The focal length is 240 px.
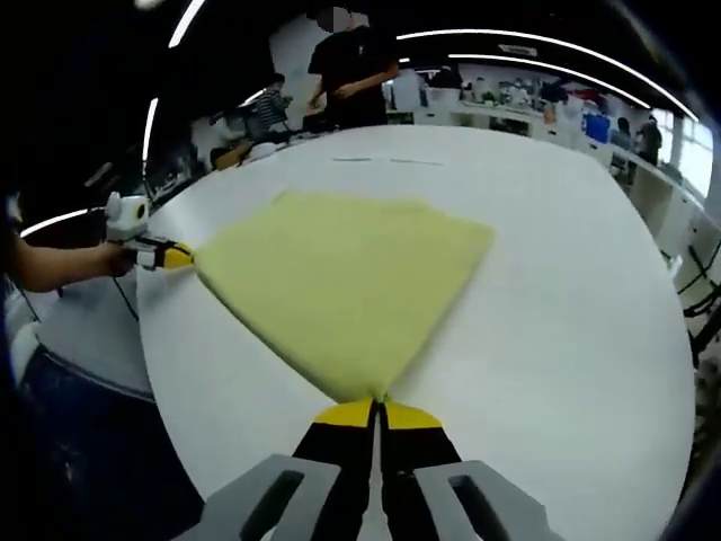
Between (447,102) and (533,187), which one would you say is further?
(447,102)

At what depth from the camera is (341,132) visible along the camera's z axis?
1.030m

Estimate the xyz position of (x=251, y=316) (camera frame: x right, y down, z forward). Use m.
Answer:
(-0.108, 0.022, 0.195)

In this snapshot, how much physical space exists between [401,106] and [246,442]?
2.742 metres

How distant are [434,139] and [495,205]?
0.490 metres

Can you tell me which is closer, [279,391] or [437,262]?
[279,391]

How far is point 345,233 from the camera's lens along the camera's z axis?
25.3 centimetres

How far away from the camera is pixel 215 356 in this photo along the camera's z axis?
17.4 cm

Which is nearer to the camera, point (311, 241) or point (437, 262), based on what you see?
point (437, 262)

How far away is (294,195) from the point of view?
39.7 cm

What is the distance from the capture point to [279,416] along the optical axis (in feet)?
0.436

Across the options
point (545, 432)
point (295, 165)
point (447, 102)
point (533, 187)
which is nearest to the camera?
point (545, 432)

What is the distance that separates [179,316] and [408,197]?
1.128 feet

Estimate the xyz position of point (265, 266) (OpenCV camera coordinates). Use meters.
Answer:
(-0.117, -0.027, 0.243)

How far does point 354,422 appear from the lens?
0.289 feet

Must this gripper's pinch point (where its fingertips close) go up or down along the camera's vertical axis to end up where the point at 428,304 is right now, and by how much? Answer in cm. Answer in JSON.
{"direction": "up", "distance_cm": 4.6}

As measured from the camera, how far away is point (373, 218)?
27.2cm

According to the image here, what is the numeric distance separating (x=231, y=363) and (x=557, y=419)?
240mm

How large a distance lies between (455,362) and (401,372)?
3.6 centimetres

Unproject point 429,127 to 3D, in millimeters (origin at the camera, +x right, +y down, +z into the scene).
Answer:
(235, -673, 796)

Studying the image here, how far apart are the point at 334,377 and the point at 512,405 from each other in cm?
11.2

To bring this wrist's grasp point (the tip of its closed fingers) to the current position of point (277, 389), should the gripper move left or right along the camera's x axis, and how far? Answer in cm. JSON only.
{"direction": "left", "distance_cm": 7.7}

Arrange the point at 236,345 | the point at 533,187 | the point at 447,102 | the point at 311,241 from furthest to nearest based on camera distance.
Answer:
the point at 447,102 > the point at 533,187 > the point at 311,241 > the point at 236,345

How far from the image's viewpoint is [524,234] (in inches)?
8.77

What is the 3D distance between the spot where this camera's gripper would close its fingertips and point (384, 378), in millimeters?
9

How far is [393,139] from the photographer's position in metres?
0.664

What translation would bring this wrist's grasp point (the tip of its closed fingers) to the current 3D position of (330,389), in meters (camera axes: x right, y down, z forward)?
(-0.037, 0.006, 0.011)
